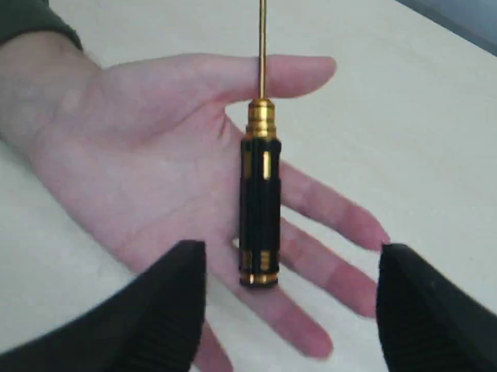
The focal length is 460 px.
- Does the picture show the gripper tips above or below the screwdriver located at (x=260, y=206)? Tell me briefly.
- In the picture, the gripper tips are below the screwdriver located at (x=260, y=206).
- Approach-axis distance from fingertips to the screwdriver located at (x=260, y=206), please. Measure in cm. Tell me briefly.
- About 6.8 cm, forward only.
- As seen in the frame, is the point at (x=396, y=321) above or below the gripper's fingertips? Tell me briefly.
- In the frame, the point at (x=396, y=321) is below the gripper's fingertips.
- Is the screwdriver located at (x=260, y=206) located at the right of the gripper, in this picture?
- No
